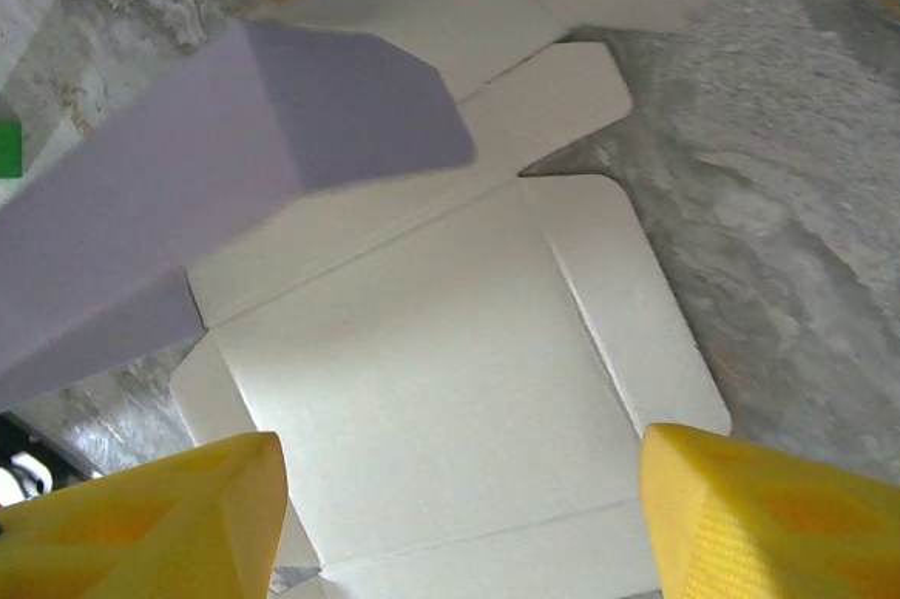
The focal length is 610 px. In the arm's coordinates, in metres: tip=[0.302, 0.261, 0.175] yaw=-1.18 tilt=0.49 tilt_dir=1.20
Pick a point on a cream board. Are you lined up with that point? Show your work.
Cream board: pixel (462, 343)
Going straight down, the gripper lands at: (603, 273)
Error right in the image ≈ -0.062 m
Error up in the image ≈ -0.034 m
Image right, in the arm's axes = (cos(yaw), sin(yaw)) = (cos(-1.18), sin(-1.18)) = (0.381, -0.925)
Image up, in the arm's axes = (-sin(yaw), cos(yaw)) = (0.925, 0.381)
Move = error right · image right + error up · image up = -0.062 · (0.381, -0.925) + (-0.034) · (0.925, 0.381) = (-0.055, 0.044) m
Target = tip + move = (0.302, 0.261) + (-0.055, 0.044) = (0.247, 0.305) m
Length of the move = √((-0.055)² + 0.044²) = 0.070 m
Lined up (within 0.02 m)? 0.070 ≥ 0.02, so no
